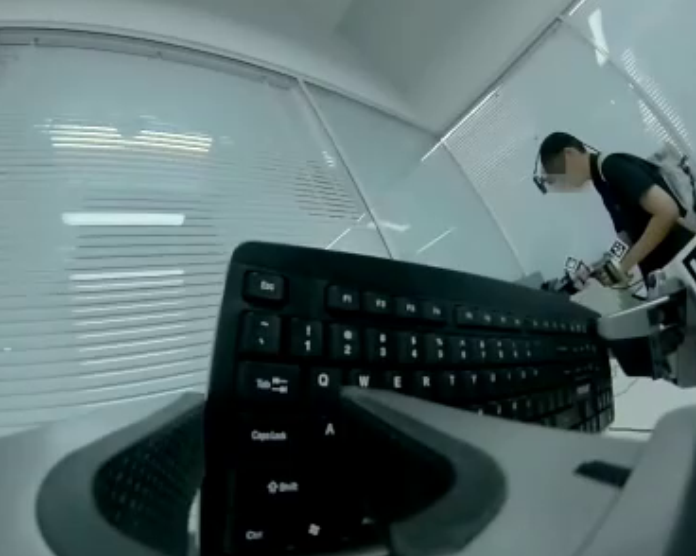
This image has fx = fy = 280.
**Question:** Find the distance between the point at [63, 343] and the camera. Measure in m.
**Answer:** Depth: 0.277 meters.

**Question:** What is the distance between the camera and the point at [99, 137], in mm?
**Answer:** It's about 430 millimeters away.

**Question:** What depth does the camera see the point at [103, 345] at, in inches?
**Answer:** The point at [103, 345] sits about 12.5 inches away.

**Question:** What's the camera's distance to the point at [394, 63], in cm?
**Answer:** Close to 198.7 centimeters.

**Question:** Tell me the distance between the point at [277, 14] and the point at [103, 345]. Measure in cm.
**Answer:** That's roughly 221.4 centimeters.

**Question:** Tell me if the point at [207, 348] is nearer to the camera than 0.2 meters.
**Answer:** No.

